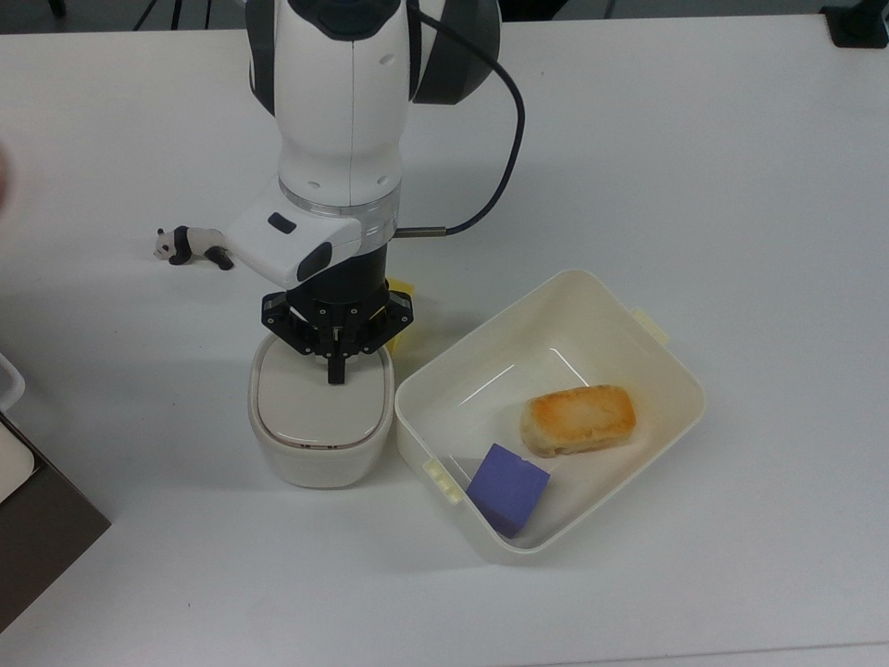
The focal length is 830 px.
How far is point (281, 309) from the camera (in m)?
0.68
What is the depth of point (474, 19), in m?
0.57
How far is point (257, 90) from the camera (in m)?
0.57
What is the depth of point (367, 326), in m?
0.72
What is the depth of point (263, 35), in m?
0.55
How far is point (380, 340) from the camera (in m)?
0.70
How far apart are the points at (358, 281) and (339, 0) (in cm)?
20.8
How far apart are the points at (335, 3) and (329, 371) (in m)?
0.34
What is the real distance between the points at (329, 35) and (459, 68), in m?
0.14
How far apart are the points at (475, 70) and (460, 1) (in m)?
0.05
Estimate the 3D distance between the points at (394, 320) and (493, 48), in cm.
22.4
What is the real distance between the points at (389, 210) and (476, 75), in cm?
12.0
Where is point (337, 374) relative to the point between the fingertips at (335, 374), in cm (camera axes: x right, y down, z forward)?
0.2, -0.1, -1.7
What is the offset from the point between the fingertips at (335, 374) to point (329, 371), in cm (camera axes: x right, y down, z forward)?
-0.5, -0.4, -2.1
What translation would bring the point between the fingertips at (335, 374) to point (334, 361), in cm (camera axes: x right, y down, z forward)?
0.0, -1.3, -2.4
